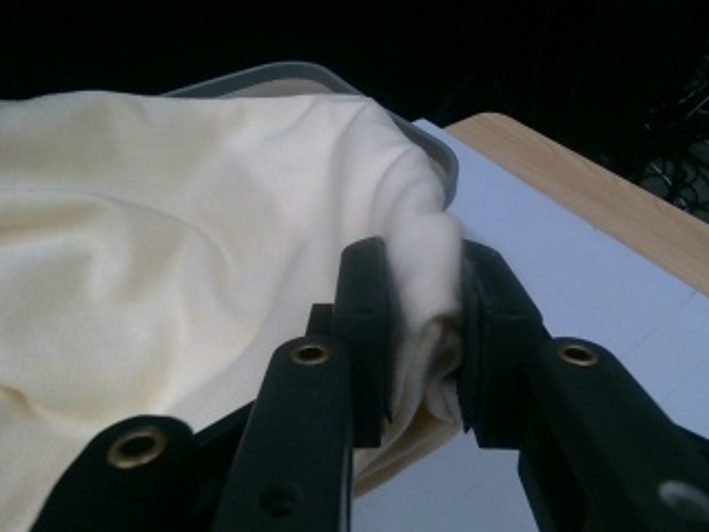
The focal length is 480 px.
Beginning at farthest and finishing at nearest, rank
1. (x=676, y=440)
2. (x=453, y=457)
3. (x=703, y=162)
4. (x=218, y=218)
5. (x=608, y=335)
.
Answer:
(x=703, y=162) → (x=608, y=335) → (x=453, y=457) → (x=218, y=218) → (x=676, y=440)

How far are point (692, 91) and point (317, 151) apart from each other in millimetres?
1668

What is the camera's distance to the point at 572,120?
1214mm

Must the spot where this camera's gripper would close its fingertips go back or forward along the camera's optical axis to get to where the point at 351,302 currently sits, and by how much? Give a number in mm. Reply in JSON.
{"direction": "back", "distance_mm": 32}

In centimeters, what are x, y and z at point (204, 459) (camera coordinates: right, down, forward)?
(-2.0, 2.6, 6.5)

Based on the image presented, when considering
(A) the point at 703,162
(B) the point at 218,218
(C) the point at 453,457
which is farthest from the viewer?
(A) the point at 703,162

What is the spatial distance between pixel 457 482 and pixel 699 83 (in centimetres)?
164.8

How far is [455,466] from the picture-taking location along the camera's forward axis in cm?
23.5

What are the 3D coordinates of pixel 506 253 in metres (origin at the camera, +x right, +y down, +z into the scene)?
(0.108, -0.009, 0.337)

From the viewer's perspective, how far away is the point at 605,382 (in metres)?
0.06

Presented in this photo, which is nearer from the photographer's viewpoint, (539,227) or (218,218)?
(218,218)

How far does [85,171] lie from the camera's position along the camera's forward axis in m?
0.19

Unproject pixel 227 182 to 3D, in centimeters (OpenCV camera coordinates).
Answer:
(-5.0, -3.3, 19.2)

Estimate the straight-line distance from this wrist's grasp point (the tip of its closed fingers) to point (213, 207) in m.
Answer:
0.11

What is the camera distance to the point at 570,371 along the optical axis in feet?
0.21

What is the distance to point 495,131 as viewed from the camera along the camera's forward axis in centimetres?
48.6

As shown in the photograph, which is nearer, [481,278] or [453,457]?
[481,278]

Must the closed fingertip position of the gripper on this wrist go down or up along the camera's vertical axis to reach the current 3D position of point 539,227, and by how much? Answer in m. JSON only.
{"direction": "up", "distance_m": 0.036}

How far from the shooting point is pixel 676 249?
0.36 m

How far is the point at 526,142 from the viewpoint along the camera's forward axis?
0.47m

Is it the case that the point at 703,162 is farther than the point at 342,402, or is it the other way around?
the point at 703,162

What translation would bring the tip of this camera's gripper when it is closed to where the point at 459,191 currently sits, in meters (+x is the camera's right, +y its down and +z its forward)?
(0.071, -0.067, 0.276)

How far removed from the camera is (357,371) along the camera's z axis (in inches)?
3.02

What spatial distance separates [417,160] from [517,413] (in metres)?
0.09

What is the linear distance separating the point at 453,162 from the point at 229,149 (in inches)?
4.79

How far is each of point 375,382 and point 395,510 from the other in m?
0.17

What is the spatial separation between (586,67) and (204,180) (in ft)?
3.91
